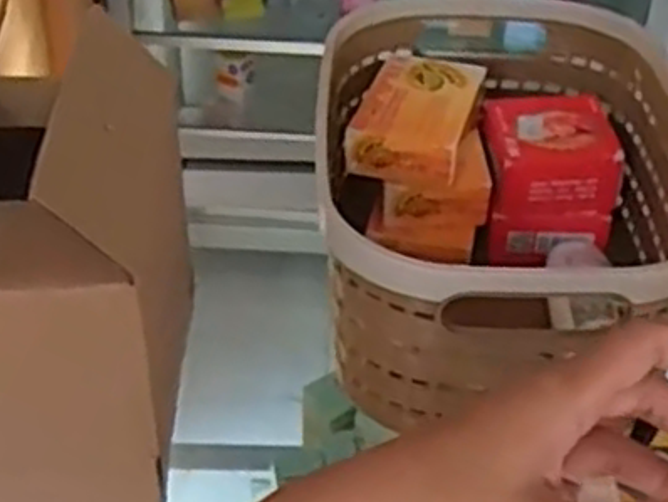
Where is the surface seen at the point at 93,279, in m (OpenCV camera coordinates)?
(-0.074, 0.009, 0.325)

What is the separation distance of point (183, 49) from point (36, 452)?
6.265 ft

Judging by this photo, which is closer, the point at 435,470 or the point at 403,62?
the point at 435,470

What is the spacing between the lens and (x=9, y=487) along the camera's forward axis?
37.6cm

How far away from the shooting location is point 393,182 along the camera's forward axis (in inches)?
19.20

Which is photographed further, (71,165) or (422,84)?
(422,84)

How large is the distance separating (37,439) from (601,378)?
19.4 cm

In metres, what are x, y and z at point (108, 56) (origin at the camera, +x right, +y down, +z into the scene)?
(-0.078, -0.067, 0.374)

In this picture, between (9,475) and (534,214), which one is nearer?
(9,475)

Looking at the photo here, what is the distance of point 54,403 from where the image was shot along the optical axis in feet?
1.16

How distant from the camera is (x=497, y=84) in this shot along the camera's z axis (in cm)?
55.0

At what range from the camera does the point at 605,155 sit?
49.1 cm

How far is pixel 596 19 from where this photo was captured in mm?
514

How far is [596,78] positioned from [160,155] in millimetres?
251

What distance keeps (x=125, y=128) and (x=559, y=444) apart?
185mm

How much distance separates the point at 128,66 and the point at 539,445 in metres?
0.20

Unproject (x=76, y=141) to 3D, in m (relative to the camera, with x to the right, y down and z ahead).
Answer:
(-0.083, -0.035, 0.344)

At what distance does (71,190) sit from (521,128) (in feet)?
0.81

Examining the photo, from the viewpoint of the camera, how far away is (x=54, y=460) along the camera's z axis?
368 mm

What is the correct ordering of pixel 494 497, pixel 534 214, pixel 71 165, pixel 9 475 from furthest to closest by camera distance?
1. pixel 534 214
2. pixel 9 475
3. pixel 71 165
4. pixel 494 497

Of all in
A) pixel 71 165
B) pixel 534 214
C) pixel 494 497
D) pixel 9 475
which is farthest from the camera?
pixel 534 214

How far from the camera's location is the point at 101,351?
0.34 metres

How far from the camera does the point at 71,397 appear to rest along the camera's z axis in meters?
0.35
